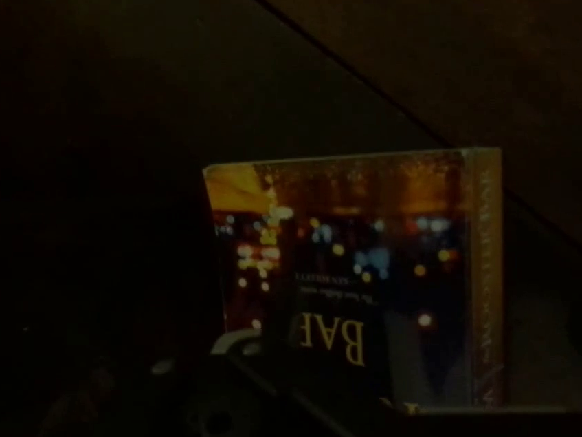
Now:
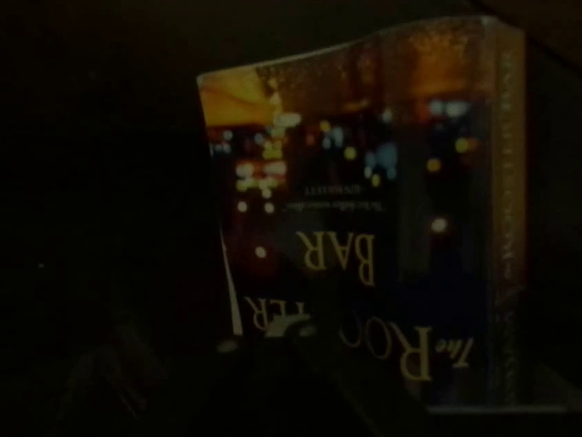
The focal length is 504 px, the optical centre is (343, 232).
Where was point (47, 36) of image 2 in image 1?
[23, 97]
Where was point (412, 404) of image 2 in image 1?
on the gripper
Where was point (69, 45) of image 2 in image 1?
[46, 108]
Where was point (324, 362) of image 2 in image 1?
on the gripper
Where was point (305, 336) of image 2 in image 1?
on the gripper
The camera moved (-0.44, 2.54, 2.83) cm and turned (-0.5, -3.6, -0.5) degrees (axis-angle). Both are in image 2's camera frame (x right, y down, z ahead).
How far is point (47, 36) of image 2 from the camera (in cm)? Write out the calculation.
Same point in image 1: (23, 97)
Lens distortion: small
With the camera's turn undone = (23, 97) rotated by (0.5, 3.6, 0.5) degrees = (66, 95)
Parallax in y = 95 - 36 = 59 px
Pixels from centre = 95 - 232 = -137 px
Depth = (focal length · move down - pixels from centre · move ahead) / parallax = (504 · 2.54 - (-137) · 2.83) / 59 = (1280.16 - (-387.71)) / 59 = 1667.87 / 59 = 28.3 cm
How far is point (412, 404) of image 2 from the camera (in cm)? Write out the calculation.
Same point in image 1: it moves with the camera, so can't triangulate
Estimated depth ≈ 8.9 cm
